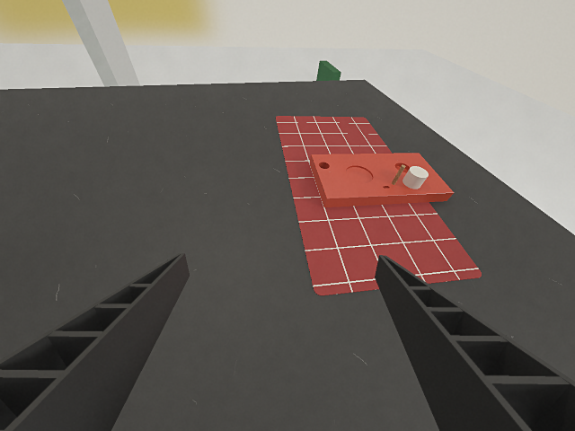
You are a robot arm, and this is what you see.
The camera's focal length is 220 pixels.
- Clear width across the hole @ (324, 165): 2 cm
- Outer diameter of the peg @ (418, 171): 3 cm
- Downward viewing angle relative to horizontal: 49°
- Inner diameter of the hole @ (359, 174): 5 cm
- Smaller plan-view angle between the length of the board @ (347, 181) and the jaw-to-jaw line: 9°
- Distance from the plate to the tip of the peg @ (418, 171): 2 cm
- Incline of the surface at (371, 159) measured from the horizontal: 0°
